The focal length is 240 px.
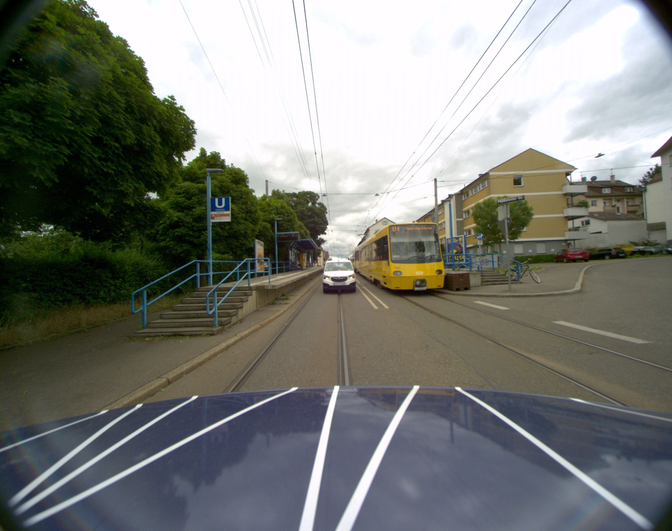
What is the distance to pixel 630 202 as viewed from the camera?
157ft

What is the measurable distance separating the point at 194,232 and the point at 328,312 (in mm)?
6743

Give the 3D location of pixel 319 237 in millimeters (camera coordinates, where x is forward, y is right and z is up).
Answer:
(47855, -3726, 6172)

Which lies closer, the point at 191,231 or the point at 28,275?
the point at 28,275

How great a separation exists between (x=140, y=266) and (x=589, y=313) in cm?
1495

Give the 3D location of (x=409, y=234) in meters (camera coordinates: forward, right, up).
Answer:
(11.05, 3.38, 1.57)

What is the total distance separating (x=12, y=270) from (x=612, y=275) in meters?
24.2

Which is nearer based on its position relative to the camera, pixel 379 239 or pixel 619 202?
pixel 379 239

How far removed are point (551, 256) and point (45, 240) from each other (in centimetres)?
4277

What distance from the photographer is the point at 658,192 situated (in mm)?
36560

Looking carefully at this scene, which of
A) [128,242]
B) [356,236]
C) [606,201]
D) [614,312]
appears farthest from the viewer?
[606,201]

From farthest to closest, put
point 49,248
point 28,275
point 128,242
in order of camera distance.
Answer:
point 49,248, point 128,242, point 28,275

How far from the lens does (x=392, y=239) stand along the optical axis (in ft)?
36.3

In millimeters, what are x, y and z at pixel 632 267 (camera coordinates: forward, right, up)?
(15146, 18920, 31)

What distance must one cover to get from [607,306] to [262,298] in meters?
10.9

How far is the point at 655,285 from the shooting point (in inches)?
382

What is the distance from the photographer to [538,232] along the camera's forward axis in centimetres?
2859

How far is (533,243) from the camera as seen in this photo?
28803 millimetres

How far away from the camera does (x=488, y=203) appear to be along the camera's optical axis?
19.0m

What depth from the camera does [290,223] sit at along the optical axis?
19.8 meters

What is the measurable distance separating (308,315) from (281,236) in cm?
1134

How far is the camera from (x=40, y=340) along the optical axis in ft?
17.9

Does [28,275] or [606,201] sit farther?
[606,201]
